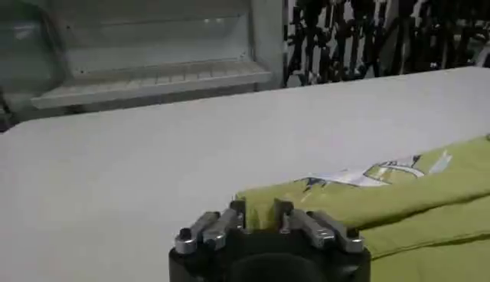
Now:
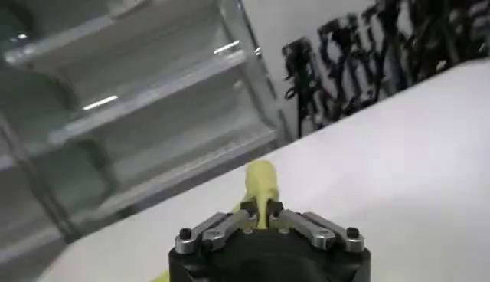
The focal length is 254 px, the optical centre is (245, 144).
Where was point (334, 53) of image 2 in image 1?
[348, 14]
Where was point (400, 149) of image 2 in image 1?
[431, 122]
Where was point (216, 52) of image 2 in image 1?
out of view
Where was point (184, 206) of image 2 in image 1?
[178, 116]
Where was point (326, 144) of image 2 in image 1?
[345, 97]
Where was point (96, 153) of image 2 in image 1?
[46, 29]
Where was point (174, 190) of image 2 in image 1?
[135, 103]
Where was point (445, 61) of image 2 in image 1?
[435, 62]
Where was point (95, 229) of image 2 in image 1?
[34, 118]
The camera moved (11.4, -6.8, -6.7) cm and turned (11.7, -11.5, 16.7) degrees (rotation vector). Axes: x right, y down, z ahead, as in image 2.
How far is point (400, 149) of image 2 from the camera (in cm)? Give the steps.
Same point in image 1: (431, 122)
Lens distortion: small
Corrected for the turn = (431, 122) rotated by (-11.7, 11.5, -16.7) degrees = (508, 104)
Parallax in x = 508 - 400 = 108 px
Pixels from centre = 508 - 245 = 263 px
Depth = (focal length * move right - pixels from centre * move ahead) / parallax = (254 * 11.4 - 263 * (-6.7)) / 108 = (2895.6 - (-1762.1)) / 108 = 4657.7 / 108 = 43.1 cm
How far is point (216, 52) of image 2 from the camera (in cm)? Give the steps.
Same point in image 1: out of view, so can't triangulate
Depth ~ 142.0 cm
